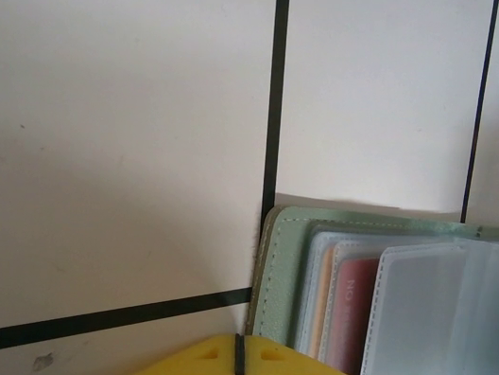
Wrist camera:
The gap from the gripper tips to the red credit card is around 1.5 inches.
